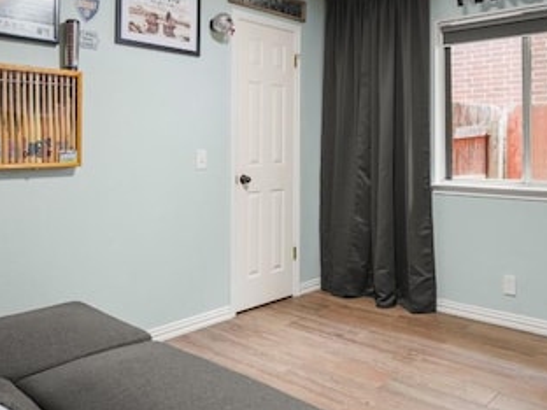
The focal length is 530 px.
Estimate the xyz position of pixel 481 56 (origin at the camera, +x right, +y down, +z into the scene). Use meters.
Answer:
(1.53, -1.10, 3.87)

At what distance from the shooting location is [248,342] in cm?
347

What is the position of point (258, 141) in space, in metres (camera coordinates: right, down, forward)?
(-0.12, -0.50, 4.06)

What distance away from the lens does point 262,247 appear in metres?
4.17

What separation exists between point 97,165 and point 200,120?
83 centimetres

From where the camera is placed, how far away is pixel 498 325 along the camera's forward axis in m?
3.83

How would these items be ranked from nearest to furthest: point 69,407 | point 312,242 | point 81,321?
point 69,407 → point 81,321 → point 312,242

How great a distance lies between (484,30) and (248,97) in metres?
1.78

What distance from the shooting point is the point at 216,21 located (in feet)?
11.6

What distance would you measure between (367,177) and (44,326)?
2.77 m

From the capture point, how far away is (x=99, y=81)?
2961 mm

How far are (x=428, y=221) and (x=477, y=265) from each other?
445mm

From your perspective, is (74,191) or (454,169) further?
(454,169)

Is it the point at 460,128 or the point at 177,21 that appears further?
the point at 460,128

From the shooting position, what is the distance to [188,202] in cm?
355

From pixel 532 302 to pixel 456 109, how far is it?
145cm

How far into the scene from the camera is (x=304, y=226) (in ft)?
14.9

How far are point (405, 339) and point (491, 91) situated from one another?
1862mm

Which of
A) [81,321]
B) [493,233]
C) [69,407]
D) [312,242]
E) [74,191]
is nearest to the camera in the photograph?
[69,407]

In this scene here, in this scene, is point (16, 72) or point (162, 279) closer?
point (16, 72)

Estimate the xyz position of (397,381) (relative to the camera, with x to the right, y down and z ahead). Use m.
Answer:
(0.65, 0.91, 2.94)

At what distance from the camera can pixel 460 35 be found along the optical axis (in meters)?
3.87

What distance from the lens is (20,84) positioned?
2588 mm
